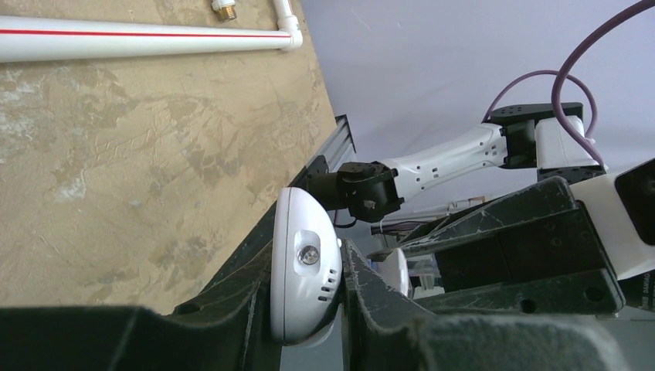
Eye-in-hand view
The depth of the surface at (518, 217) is 196 mm.
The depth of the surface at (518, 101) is 690 mm.
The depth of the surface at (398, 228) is 876 mm.
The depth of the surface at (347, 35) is 708 mm.
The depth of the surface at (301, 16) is 647 mm.
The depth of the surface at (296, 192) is 101 mm.
